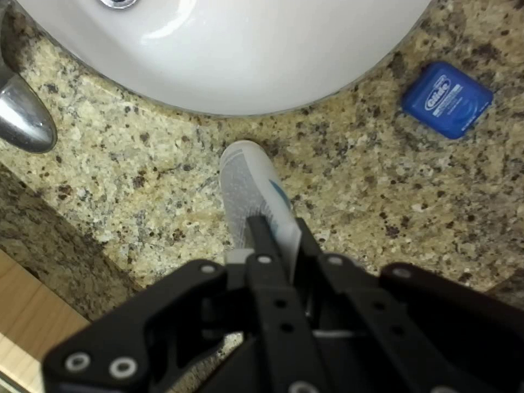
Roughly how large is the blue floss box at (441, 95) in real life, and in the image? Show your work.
Actual span ≈ 5.0 cm
Opposite edges: (417, 80), (476, 119)
Apparent span = √((476 - 417)² + (119 - 80)²) = 71 px
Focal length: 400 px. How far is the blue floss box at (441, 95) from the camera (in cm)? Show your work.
Distance = focal length × actual span / apparent span = 400 × 5.0 / 71 = 28.2 cm
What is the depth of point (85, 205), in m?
0.36
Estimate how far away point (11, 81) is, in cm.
31.0
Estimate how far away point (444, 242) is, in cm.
34.7
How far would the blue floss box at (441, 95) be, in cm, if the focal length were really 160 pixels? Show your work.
Distance = focal length × actual span / apparent span = 160 × 5.0 / 71 = 11.3 cm
